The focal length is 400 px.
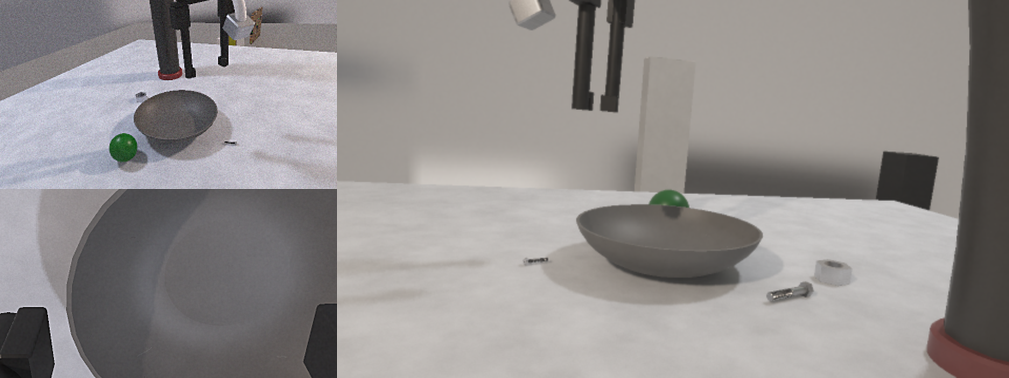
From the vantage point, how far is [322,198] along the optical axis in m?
0.23

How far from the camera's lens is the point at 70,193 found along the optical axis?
23.3 cm

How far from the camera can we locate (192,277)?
0.865ft

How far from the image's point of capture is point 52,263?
0.841 ft

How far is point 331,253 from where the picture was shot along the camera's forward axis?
0.25 metres

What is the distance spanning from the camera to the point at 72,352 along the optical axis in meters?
0.29

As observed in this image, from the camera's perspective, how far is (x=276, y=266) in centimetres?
26.3

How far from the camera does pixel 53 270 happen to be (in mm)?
259
